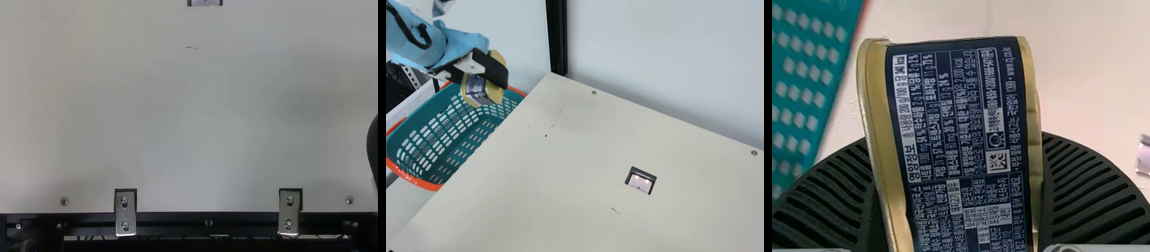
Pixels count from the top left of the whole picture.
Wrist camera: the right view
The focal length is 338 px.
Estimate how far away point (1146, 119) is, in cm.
43.8
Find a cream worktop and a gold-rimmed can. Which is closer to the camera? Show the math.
Cream worktop: at (1079, 65), depth ~ 40.8 cm
Gold-rimmed can: at (966, 179), depth ~ 9.7 cm
Compare the depths: 9.7 < 40.8
Closer: gold-rimmed can
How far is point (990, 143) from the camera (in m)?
0.10
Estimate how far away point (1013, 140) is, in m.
0.10
